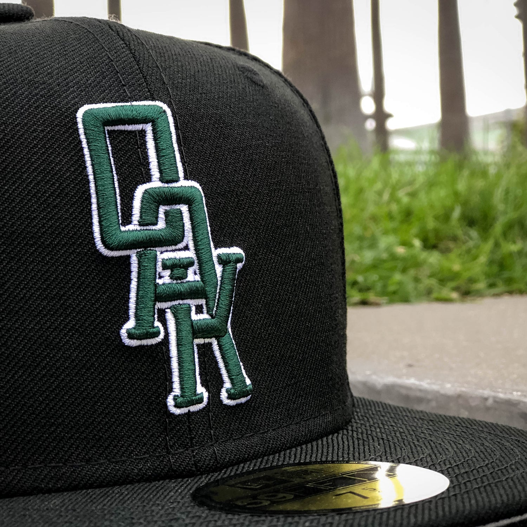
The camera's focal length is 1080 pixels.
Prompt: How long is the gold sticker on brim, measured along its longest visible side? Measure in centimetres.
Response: It's about 5.0 cm long.

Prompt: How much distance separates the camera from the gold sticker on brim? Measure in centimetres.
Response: Depth: 21.1 cm.

